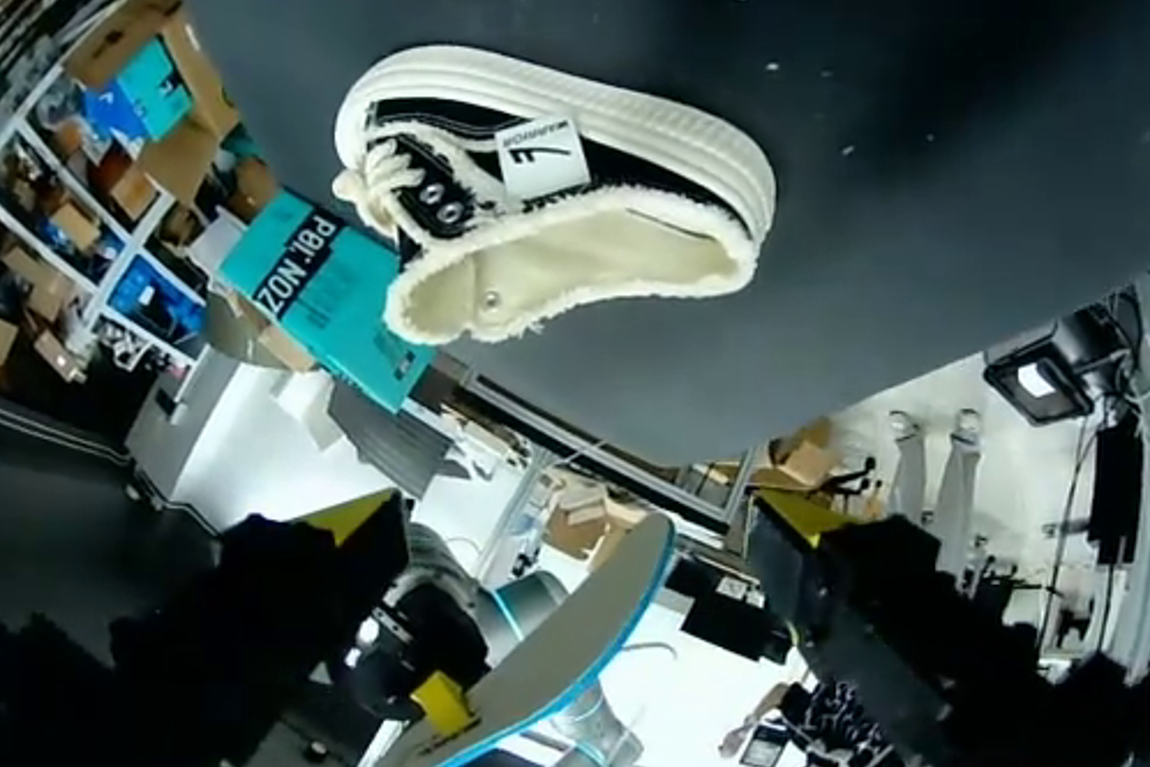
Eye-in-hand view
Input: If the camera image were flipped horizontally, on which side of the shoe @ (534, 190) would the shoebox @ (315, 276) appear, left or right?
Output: right
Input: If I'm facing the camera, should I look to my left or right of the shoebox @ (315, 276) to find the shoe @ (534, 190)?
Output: left
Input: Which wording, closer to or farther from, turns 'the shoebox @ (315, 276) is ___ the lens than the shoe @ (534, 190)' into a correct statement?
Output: farther from
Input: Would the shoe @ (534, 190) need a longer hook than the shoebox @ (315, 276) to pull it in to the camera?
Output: no
